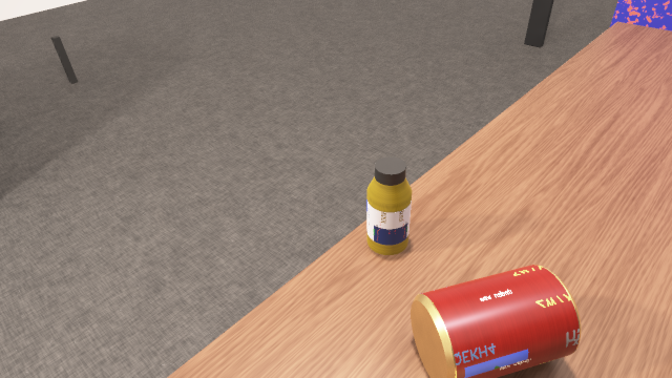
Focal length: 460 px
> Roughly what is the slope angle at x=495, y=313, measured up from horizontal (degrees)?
20
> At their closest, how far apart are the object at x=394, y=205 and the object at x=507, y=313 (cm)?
9
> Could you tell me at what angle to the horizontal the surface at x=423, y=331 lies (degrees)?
90
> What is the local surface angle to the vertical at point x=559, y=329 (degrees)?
35
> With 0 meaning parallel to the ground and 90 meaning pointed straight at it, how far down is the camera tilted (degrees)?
38
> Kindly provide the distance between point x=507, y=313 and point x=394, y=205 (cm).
15
